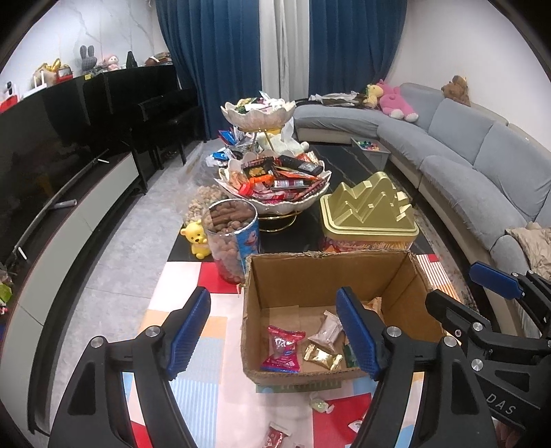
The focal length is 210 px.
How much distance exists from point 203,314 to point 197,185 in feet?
1.447

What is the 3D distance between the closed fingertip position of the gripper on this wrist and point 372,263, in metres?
0.203

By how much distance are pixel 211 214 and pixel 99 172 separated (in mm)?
1326

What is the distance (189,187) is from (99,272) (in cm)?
101.1

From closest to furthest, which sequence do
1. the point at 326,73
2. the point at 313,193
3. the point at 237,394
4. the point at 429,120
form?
the point at 237,394 < the point at 313,193 < the point at 429,120 < the point at 326,73

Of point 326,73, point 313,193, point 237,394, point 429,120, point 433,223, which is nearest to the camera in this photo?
point 237,394

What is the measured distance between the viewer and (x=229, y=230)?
0.385 meters

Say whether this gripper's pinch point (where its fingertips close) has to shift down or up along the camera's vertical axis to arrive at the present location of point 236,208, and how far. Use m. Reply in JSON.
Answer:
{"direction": "up", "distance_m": 0.082}

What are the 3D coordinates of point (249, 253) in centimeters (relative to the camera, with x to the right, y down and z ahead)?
(-4.1, 3.3, 36.0)

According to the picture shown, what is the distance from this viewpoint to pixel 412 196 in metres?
1.295

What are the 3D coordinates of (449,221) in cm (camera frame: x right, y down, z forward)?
(95.7, -7.1, 85.0)

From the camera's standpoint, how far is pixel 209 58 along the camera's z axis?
170.8 cm

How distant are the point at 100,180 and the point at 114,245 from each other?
0.427m

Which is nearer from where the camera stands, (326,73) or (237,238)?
(237,238)

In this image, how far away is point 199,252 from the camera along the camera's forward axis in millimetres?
456

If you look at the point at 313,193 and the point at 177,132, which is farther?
the point at 177,132

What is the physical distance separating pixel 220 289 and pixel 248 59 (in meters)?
2.452

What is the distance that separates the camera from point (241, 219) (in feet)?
1.251

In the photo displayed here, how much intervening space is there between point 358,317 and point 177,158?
7.875 ft

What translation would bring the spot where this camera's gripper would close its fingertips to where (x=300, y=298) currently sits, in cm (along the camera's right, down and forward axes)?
(4.5, 7.2, 20.8)

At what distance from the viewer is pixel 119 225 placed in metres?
1.229

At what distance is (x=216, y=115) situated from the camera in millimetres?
2182

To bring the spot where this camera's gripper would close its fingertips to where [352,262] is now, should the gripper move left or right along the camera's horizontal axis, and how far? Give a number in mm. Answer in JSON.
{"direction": "right", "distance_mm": 107}

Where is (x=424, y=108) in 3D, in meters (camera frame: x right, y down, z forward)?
(1.551, -1.292, 1.470)

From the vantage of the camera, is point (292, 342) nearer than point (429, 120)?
Yes

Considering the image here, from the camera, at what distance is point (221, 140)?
2.316 metres

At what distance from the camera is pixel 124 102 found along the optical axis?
1.175m
